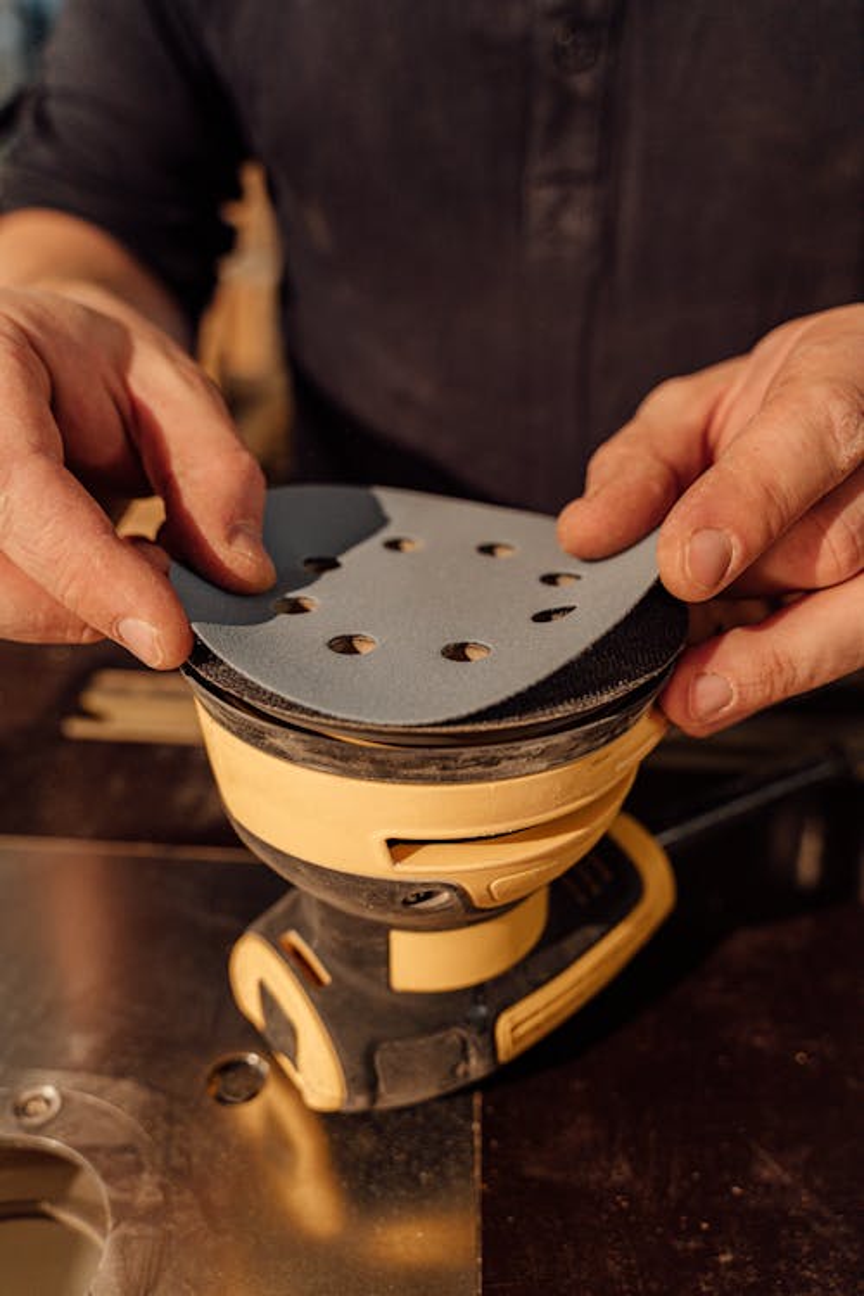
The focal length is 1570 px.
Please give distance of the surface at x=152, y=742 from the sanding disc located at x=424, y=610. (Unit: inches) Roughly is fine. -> 9 inches
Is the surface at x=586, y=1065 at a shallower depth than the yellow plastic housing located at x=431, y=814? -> nope
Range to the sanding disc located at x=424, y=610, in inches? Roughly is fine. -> 16 inches
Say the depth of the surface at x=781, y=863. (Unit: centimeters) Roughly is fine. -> 55 centimeters
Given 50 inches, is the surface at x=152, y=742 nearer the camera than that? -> yep
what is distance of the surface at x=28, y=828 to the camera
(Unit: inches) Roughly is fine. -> 22 inches
